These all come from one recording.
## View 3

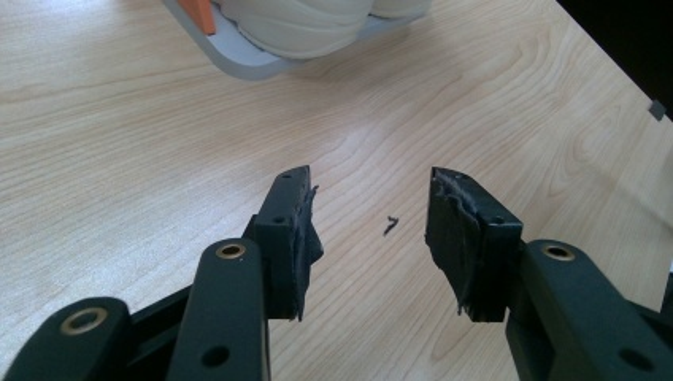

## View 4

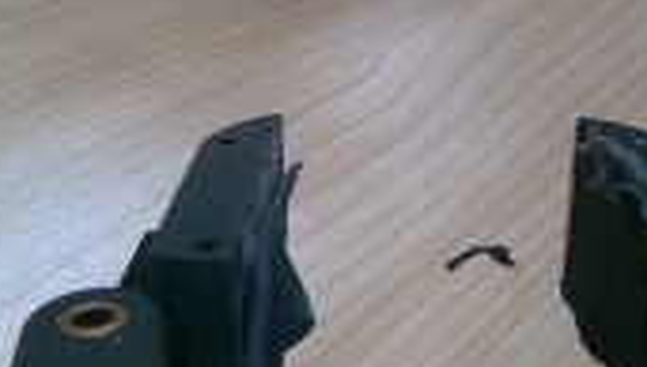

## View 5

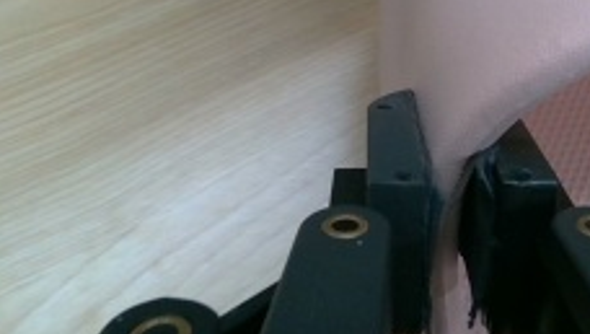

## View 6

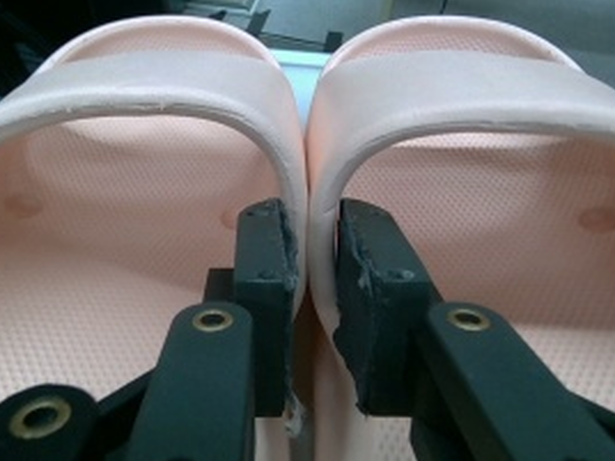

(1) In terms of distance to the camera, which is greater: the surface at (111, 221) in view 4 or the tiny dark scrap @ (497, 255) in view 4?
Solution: The tiny dark scrap @ (497, 255) in view 4.
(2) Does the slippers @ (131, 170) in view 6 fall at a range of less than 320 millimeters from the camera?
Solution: Yes.
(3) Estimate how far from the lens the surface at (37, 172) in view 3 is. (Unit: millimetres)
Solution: Approximately 148 millimeters.
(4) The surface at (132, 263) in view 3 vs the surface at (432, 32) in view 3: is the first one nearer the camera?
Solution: Yes.
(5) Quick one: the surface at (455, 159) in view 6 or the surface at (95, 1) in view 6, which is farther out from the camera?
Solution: The surface at (95, 1) in view 6.
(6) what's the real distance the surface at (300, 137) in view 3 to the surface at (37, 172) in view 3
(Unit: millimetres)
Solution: Approximately 128 millimeters.
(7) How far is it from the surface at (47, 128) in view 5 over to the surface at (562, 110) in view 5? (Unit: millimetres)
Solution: Approximately 172 millimeters.
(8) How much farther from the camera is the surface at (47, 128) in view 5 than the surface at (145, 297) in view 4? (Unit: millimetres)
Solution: 122 millimeters.
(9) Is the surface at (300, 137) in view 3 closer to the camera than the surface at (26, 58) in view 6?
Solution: Yes.
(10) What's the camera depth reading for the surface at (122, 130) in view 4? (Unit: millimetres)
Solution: Approximately 185 millimeters.
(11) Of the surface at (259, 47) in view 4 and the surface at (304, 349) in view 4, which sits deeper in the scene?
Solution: The surface at (259, 47) in view 4.
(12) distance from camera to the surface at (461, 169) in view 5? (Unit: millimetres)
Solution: Approximately 87 millimeters.
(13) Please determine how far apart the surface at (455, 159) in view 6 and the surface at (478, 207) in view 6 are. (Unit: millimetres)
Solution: Approximately 19 millimeters.
